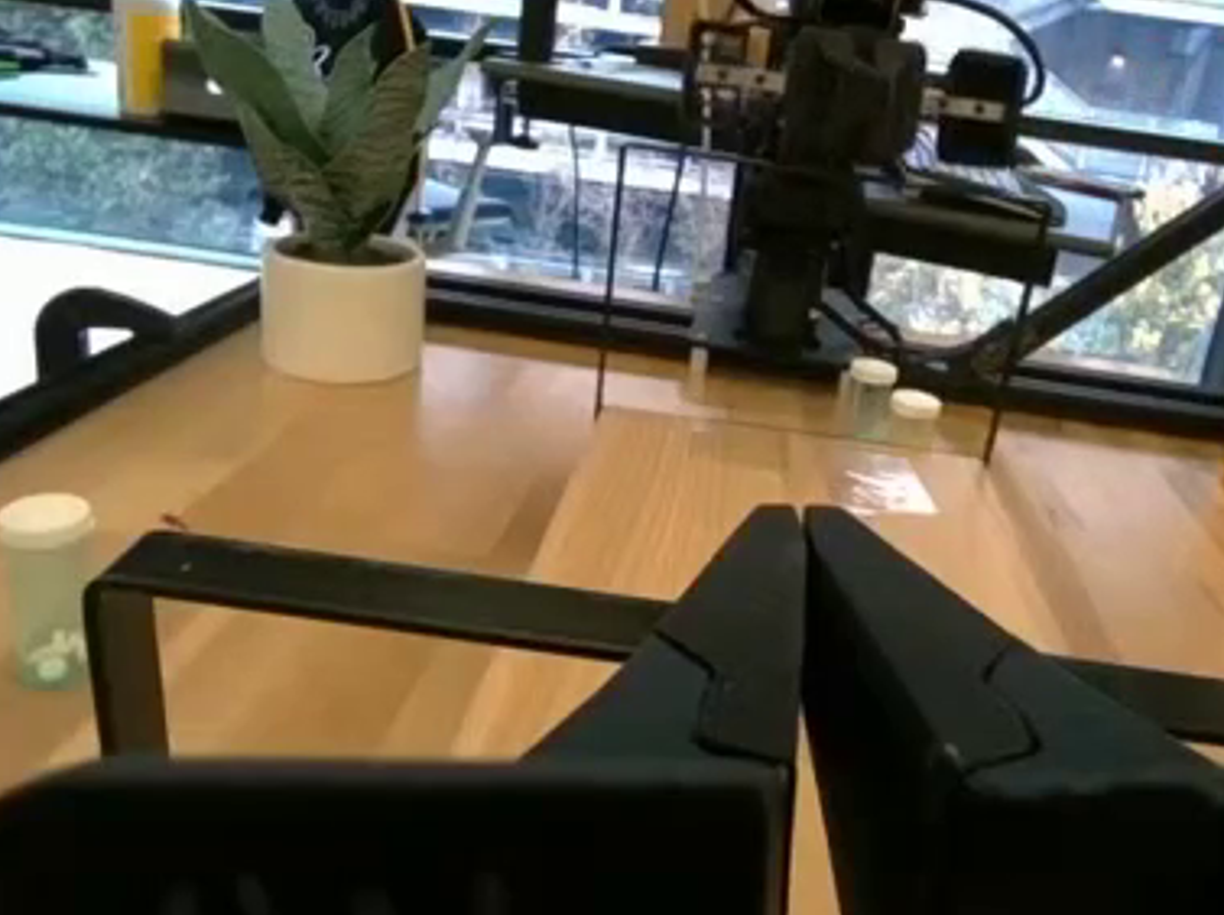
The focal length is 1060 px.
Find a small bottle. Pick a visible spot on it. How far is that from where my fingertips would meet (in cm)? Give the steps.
Where the fingertips would meet: pixel (804, 562), depth: about 11.0 cm
Small bottle: pixel (43, 524), depth: about 33.6 cm
Ahead = object depth - fingertip depth = 33.6 - 11.0 = 22.6 cm
Right of the fingertips: about -22.4 cm
Down from the fingertips: about 2.8 cm
Distance = sqrt(ahead^2 + right^2 + down^2) = sqrt(22.6^2 + (-22.4)^2 + 2.8^2) = 31.9 cm
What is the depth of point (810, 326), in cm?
75.7
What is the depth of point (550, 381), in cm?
69.3
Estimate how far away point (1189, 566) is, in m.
0.56
